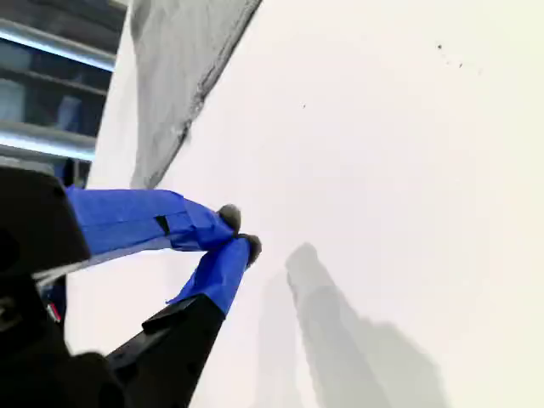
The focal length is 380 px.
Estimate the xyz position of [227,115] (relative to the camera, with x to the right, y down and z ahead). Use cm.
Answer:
(-2.8, -5.2, 22.6)

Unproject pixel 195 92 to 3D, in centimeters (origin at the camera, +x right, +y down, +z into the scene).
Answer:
(-5.5, -7.7, 26.5)

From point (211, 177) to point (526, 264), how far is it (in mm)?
180

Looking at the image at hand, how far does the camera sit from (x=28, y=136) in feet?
3.341

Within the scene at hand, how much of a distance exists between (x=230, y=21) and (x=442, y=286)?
0.194 metres

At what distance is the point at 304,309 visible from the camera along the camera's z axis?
146 millimetres

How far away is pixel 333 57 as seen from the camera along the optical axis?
0.492 feet

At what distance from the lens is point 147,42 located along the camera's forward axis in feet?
1.332

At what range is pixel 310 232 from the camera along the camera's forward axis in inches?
5.84

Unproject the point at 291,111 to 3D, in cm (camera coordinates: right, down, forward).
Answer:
(0.7, -4.1, 17.0)

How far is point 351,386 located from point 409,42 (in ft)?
0.358

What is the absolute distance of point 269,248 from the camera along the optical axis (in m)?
0.171

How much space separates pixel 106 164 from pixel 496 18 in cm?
52.3

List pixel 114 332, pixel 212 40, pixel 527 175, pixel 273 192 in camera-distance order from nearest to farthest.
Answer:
pixel 527 175
pixel 273 192
pixel 212 40
pixel 114 332

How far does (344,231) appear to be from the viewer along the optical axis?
0.435 feet

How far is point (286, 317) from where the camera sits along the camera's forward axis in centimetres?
15.5

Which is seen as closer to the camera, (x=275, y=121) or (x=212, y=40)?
(x=275, y=121)

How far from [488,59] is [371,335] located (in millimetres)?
83

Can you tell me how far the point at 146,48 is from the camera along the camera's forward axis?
0.407 metres

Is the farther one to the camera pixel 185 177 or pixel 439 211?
pixel 185 177

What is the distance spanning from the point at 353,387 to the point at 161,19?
1.184ft

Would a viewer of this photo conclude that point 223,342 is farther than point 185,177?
No

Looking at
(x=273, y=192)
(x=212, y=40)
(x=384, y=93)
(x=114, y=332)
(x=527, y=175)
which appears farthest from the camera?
(x=114, y=332)
